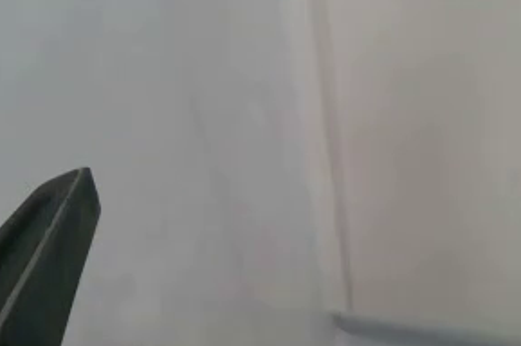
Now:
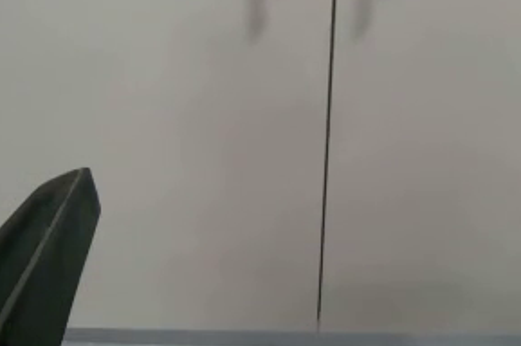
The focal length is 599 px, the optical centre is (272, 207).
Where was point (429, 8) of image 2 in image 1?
out of view
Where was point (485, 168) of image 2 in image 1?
out of view
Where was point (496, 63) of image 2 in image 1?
out of view
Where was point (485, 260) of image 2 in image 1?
out of view
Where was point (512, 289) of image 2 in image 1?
out of view
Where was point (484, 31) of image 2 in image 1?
out of view
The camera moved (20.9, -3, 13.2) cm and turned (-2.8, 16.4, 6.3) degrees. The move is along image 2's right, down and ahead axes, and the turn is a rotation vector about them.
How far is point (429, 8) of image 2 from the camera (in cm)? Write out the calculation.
Same point in image 1: out of view, so can't triangulate
Estimated depth ≈ 43.4 cm
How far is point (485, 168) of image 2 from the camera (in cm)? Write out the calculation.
Same point in image 1: out of view, so can't triangulate
Estimated depth ≈ 53.8 cm
